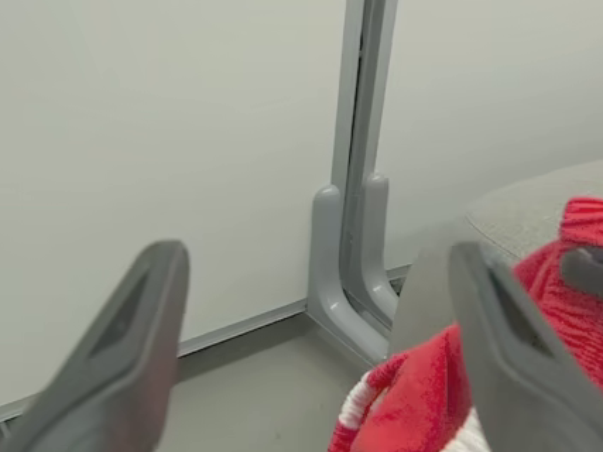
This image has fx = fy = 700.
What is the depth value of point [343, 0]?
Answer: 0.749 m
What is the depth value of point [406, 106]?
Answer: 0.871 m
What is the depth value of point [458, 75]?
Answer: 0.889 m
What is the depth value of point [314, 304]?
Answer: 0.924 m
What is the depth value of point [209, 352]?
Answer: 0.946 m
